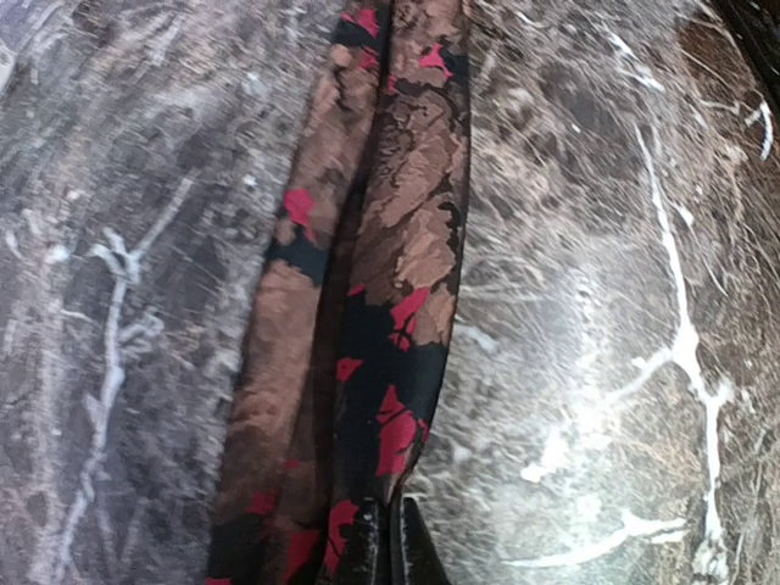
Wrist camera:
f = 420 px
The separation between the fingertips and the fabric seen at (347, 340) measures 2.2 inches.
